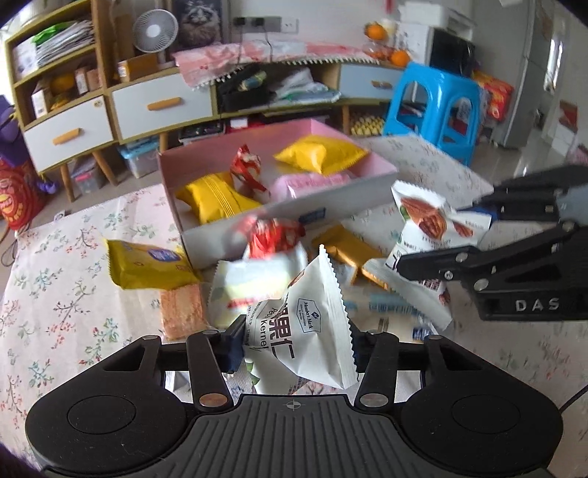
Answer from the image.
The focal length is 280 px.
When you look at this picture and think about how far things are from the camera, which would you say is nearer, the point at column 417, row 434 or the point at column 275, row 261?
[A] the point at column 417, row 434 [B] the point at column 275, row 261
A
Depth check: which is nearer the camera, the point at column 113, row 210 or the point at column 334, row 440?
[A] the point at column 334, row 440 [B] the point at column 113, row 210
A
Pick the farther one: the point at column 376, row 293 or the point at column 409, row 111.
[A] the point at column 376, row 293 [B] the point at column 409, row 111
B
